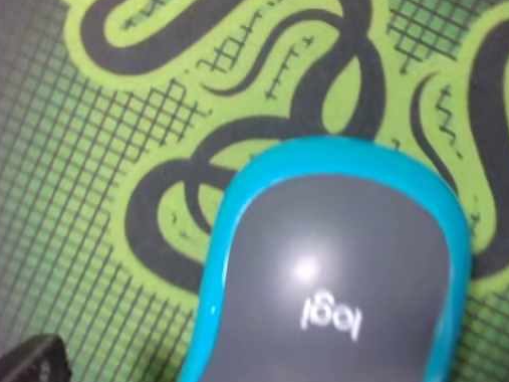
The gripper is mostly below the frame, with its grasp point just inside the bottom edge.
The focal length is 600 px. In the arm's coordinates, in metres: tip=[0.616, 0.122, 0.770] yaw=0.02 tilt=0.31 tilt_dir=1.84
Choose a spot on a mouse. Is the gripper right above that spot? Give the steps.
Mouse: at (327, 320)
Where the gripper would land: (299, 376)
Offset right in the image ≈ 0.005 m
Offset up in the image ≈ 0.011 m
Image right, in the arm's axes = (cos(yaw), sin(yaw)) = (cos(0.02), sin(0.02)) = (1.000, 0.020)
Image up, in the arm's axes = (-sin(yaw), cos(yaw)) = (-0.020, 1.000)
Move = offset right × image right + offset up × image up = 0.005 × (1.000, 0.020) + 0.011 × (-0.020, 1.000) = (0.005, 0.011) m
Goal = tip + move = (0.616, 0.122) + (0.005, 0.011) = (0.621, 0.133) m
Length of the move = √(0.005² + 0.011²) = 0.012 m
Lined up (within 0.02 m)? 0.012 < 0.02, so yes
